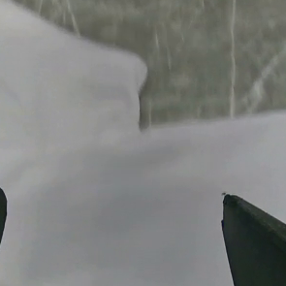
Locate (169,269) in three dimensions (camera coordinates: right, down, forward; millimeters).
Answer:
(22, 106, 317)

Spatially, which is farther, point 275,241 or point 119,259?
point 119,259

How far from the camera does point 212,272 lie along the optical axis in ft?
1.081

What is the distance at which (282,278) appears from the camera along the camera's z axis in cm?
9.2

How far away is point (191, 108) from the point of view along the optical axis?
33.5cm

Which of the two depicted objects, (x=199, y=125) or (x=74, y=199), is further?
(x=199, y=125)

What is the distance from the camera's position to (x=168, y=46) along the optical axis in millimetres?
332

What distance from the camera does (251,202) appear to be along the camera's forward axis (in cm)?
34.8

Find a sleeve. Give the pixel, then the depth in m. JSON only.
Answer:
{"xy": [23, 67], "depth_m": 0.290}

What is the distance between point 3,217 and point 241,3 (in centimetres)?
30.5

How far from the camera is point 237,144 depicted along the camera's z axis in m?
0.348

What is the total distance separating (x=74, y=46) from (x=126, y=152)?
95 mm

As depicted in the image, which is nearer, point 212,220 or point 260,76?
point 212,220

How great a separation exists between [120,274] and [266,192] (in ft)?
0.503

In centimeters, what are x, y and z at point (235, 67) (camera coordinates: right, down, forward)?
(8.4, -6.9, 35.2)

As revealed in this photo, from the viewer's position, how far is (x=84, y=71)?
0.306m

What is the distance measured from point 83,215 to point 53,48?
13.5 cm

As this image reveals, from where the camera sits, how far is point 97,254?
29.8cm
